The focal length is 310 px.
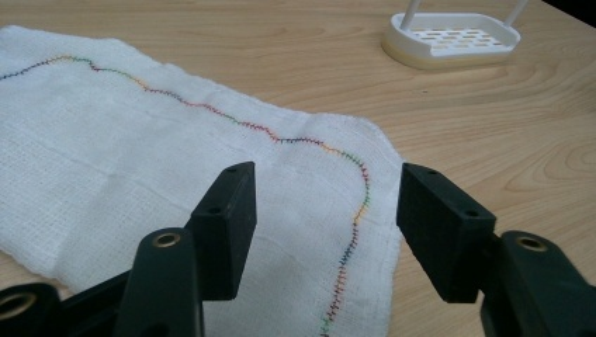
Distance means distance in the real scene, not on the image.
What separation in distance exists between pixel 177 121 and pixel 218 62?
7.7 centimetres

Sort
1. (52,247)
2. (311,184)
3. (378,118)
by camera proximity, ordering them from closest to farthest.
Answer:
(52,247) → (311,184) → (378,118)

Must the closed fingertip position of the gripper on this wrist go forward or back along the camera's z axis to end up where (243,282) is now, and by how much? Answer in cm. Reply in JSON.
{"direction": "forward", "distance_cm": 2.1}

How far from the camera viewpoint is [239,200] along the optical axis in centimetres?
8.2

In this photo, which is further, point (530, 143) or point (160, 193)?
point (530, 143)

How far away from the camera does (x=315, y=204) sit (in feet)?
0.554

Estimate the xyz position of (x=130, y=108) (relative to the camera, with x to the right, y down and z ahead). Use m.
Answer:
(-0.106, -0.038, 0.191)

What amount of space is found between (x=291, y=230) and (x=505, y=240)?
0.337ft

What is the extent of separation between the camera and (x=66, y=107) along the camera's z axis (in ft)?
0.597

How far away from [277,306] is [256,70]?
0.592 feet

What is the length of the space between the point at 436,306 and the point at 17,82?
0.889ft

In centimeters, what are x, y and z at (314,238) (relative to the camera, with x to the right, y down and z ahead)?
(0.8, 3.5, 15.5)

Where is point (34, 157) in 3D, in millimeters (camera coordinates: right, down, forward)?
(-136, -6, 155)

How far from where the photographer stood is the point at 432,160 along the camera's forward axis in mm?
212

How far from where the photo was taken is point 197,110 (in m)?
0.198

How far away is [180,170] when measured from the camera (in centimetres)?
16.7

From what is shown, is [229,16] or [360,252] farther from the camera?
[229,16]

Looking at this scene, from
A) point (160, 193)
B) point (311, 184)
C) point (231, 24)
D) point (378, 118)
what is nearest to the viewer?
point (160, 193)

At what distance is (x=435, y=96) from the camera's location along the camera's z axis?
0.883 ft

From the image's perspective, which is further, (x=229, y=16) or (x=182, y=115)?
(x=229, y=16)

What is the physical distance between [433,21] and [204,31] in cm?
24.4

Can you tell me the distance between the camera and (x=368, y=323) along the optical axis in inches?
5.22

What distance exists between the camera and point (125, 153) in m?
0.168

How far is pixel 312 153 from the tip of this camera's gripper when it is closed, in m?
0.077

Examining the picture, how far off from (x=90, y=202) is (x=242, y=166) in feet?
0.317

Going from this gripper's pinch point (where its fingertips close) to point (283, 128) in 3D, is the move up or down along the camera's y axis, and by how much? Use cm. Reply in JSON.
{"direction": "up", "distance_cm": 3.4}

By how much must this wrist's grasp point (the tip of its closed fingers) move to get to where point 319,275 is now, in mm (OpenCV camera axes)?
(0, 43, 29)
